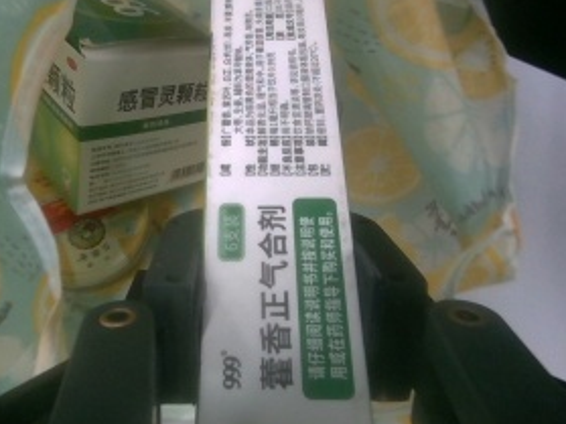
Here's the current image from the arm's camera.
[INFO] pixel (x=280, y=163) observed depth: 8 cm
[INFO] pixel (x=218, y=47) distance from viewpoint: 9 cm
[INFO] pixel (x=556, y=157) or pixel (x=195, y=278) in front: pixel (x=195, y=278)
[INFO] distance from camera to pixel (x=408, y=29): 15 cm
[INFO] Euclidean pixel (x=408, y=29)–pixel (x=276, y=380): 13 cm
